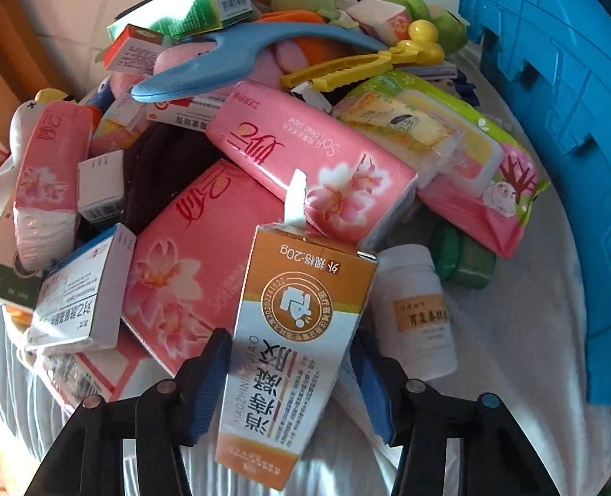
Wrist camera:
distance from camera to the surface at (431, 153)?
[A] 5 centimeters [B] 8 centimeters [C] 14 centimeters
=> C
distance from camera to the surface at (165, 274)?
[A] 6 centimeters [B] 9 centimeters [C] 13 centimeters
=> C
distance from camera to the surface at (182, 377)?
[A] 3 centimeters [B] 7 centimeters
=> B
distance from camera to the surface at (108, 97)?
[A] 12 centimeters [B] 6 centimeters [C] 24 centimeters [D] 49 centimeters
=> C
